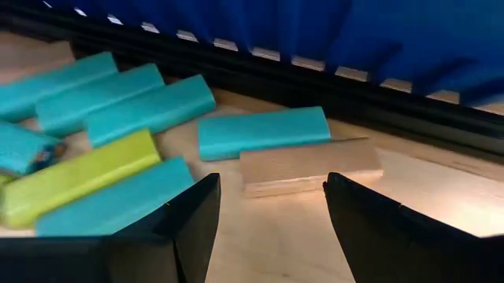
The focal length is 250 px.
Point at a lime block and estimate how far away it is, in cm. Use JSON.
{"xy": [83, 177], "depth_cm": 12.8}
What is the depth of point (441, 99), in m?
0.149
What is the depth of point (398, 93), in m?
0.152
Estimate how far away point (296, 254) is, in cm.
12.0
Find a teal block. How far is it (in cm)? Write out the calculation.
Location: (262, 132)
Endpoints: (199, 140), (329, 126)
Size in pixels = √((329 − 199)² + (140 − 126)²) = 131 px
Real size ≈ 7.4 cm
Depth = focal length × real size ÷ size in pixels = 250 × 7.4 ÷ 131 = 14.1 cm
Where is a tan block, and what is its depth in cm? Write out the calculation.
Location: (309, 170)
Endpoints: (242, 175), (378, 158)
Size in pixels = √((378 − 242)² + (175 − 158)²) = 137 px
Real size ≈ 7.1 cm
Depth = focal length × real size ÷ size in pixels = 250 × 7.1 ÷ 137 = 13.0 cm
